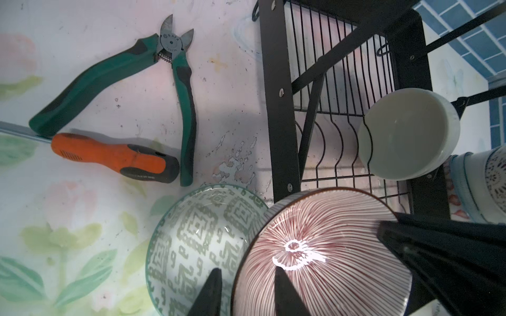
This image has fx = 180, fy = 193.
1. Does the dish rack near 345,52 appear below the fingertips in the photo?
No.
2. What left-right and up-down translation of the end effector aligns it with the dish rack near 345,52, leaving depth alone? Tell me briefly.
Approximately 7.2 centimetres right and 10.3 centimetres up.
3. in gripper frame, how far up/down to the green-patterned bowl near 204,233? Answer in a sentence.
Go 5.6 centimetres down.
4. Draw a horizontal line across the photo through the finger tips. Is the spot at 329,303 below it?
Yes.
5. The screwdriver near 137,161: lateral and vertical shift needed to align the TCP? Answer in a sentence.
I'd say 9.5 centimetres left and 2.4 centimetres up.
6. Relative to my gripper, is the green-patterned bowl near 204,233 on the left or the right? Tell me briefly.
My answer: left.
